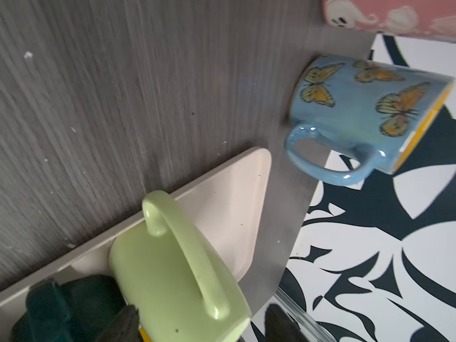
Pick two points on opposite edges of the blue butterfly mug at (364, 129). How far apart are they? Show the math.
True size ≈ 10.7 cm
Edges: (354, 183), (378, 63)
Size in the image = sqrt((378 - 354)^2 + (183 - 63)^2) = 122 px
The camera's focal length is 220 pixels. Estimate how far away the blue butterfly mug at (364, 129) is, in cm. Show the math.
Depth = focal length * true size / size in the image = 220 * 10.7 / 122 = 19.3 cm
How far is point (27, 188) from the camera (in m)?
0.127
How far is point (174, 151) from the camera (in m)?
0.184
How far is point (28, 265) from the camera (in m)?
0.150
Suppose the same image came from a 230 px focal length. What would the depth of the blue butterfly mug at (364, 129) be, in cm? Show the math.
Depth = focal length * true size / size in the image = 230 * 10.7 / 122 = 20.2 cm
